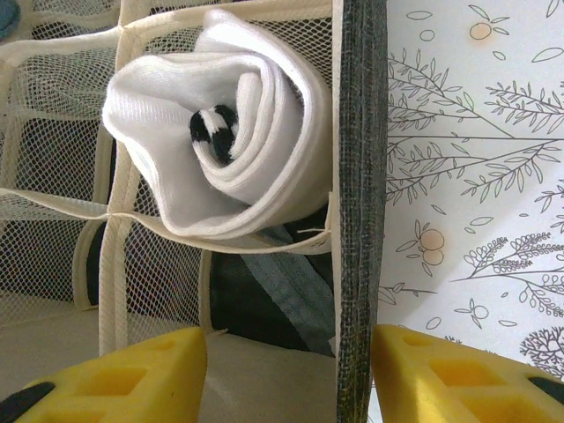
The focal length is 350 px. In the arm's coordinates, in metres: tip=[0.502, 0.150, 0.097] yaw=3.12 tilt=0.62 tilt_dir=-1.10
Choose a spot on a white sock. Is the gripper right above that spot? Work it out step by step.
White sock: pixel (256, 150)
Spot straight below the gripper: (336, 300)
Error right in the image ≈ -0.007 m
Error up in the image ≈ 0.053 m
Image right, in the arm's axes = (cos(yaw), sin(yaw)) = (cos(3.12), sin(3.12)) = (-1.000, 0.022)
Image up, in the arm's axes = (-sin(yaw), cos(yaw)) = (-0.022, -1.000)
Move = error right × image right + error up × image up = -0.007 × (-1.000, 0.022) + 0.053 × (-0.022, -1.000) = (0.006, -0.053) m
New position = tip + move = (0.502, 0.150) + (0.006, -0.053) = (0.508, 0.097) m
Length of the move = √(0.006² + (-0.053)²) = 0.053 m
Lined up (within 0.02 m)? 0.053 ≥ 0.02, so no
